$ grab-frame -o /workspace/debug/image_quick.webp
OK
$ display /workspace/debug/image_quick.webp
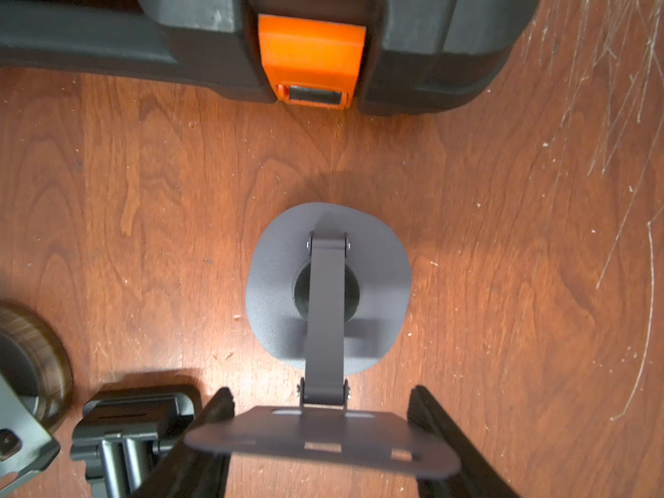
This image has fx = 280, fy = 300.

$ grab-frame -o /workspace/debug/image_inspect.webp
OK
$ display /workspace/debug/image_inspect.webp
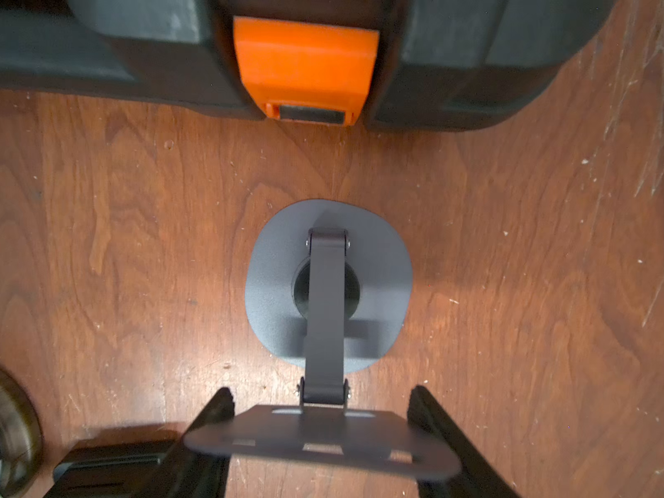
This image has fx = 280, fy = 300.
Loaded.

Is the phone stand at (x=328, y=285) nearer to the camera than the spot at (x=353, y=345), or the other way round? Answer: The phone stand at (x=328, y=285).
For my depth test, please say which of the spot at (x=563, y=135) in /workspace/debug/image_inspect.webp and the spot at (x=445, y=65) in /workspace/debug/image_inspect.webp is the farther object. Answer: The spot at (x=563, y=135) in /workspace/debug/image_inspect.webp.
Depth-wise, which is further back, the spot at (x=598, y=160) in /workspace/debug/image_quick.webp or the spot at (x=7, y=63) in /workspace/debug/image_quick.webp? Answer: The spot at (x=598, y=160) in /workspace/debug/image_quick.webp.
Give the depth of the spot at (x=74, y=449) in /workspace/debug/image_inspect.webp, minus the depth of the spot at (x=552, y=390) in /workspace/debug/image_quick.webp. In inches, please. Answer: -1.1 inches.
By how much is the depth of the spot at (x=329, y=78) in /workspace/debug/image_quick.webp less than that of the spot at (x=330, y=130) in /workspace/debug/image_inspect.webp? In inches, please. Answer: 1.2 inches.
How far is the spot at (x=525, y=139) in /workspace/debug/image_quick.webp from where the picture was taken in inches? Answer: 6.4 inches.
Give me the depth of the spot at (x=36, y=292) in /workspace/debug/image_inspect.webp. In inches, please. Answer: 5.5 inches.
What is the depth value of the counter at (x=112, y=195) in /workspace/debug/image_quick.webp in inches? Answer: 6.3 inches.
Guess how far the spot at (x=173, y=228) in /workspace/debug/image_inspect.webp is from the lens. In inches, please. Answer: 5.4 inches.
